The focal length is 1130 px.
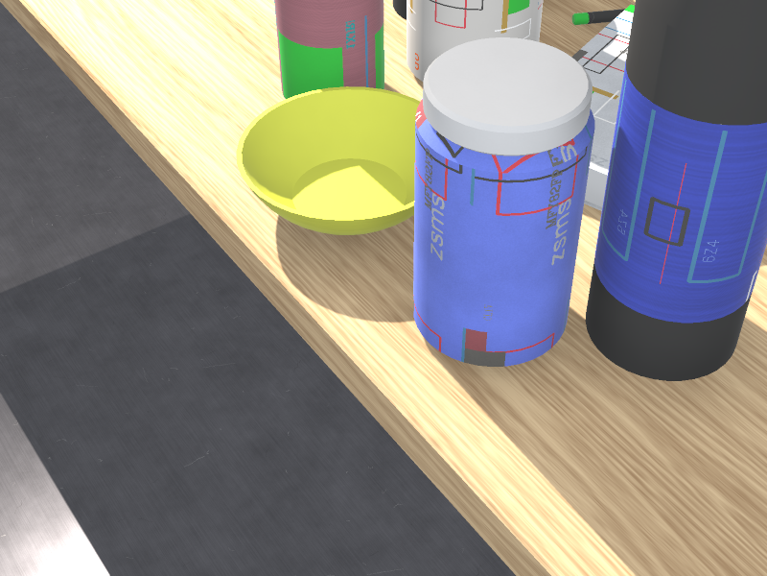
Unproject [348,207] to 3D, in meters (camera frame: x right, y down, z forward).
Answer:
(-0.020, -0.045, 0.641)

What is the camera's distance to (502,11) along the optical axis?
0.680m

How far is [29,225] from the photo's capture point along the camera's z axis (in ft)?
5.724

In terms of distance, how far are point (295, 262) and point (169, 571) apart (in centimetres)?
78.7

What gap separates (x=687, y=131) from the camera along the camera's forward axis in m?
0.453

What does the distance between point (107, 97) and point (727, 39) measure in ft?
1.445

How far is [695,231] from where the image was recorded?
48.5 cm

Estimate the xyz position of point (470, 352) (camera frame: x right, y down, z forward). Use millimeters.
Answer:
(42, 31, 545)

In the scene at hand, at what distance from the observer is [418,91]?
28.82 inches

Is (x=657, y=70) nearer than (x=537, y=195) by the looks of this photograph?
Yes

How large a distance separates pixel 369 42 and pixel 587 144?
0.780 feet

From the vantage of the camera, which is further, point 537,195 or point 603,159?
point 603,159

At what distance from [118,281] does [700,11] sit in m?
1.329

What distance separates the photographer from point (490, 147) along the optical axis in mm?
464

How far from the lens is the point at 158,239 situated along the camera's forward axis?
1.717 meters

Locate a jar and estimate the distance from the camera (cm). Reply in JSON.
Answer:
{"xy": [499, 198], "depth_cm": 47.8}

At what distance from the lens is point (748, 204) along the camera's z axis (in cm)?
47.6

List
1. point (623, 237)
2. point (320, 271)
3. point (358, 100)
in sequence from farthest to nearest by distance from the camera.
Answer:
point (358, 100) > point (320, 271) > point (623, 237)
